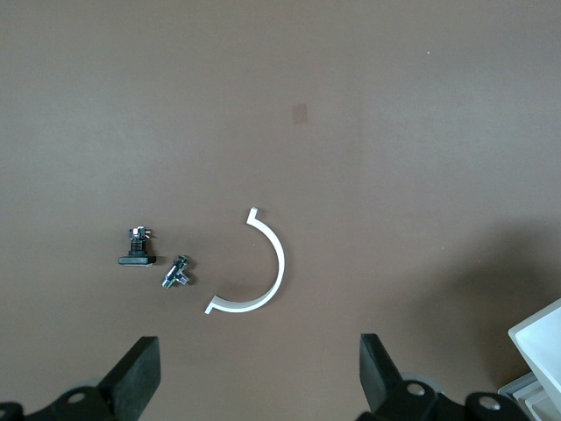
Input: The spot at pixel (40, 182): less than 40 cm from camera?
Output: No
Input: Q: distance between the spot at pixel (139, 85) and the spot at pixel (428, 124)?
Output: 46.7 cm
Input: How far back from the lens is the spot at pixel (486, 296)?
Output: 55.7 cm
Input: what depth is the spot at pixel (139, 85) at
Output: 55.1 cm
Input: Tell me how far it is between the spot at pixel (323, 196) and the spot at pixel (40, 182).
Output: 48.7 cm
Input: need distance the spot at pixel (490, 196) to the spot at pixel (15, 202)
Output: 80.1 cm
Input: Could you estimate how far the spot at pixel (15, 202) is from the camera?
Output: 59.0 cm
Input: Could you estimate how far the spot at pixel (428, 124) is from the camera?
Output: 53.0 cm
